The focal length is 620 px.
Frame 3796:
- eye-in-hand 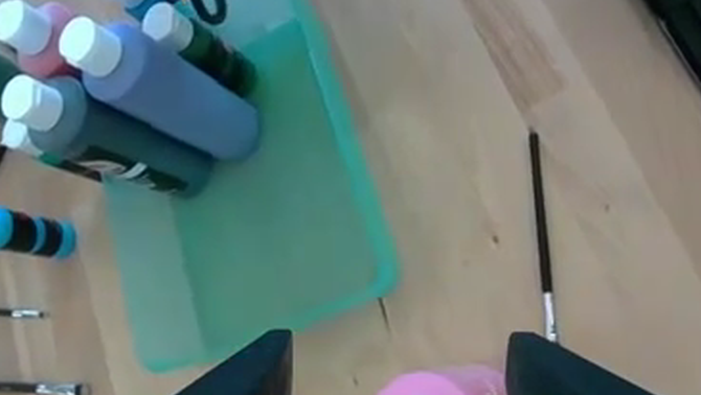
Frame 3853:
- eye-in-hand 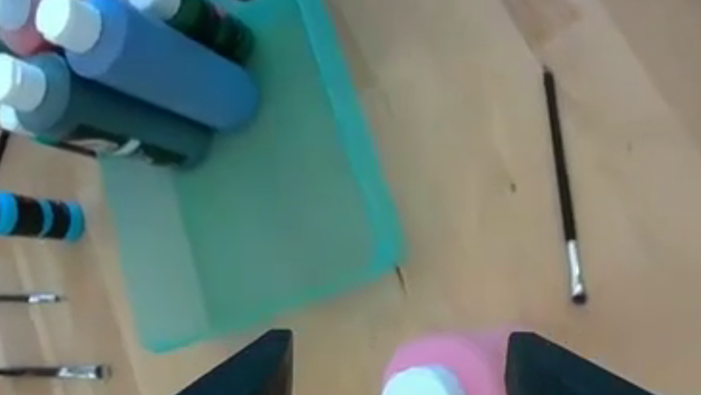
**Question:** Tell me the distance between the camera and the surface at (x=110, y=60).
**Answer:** 352mm

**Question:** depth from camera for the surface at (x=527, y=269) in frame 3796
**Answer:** 392mm

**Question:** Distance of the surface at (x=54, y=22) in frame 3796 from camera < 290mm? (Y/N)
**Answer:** N

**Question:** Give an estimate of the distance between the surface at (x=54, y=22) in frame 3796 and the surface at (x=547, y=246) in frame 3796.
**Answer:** 340mm

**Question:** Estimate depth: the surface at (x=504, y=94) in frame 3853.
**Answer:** 393mm

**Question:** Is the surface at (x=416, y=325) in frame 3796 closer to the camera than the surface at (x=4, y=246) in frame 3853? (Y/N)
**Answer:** Y

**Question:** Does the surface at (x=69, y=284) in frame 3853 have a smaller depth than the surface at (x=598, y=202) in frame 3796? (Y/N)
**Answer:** N

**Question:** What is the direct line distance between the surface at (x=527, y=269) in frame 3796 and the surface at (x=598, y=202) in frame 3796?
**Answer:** 59mm

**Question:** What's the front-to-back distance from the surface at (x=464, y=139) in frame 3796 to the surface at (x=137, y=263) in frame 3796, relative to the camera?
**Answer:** 81mm

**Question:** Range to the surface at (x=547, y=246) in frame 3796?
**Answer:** 389mm

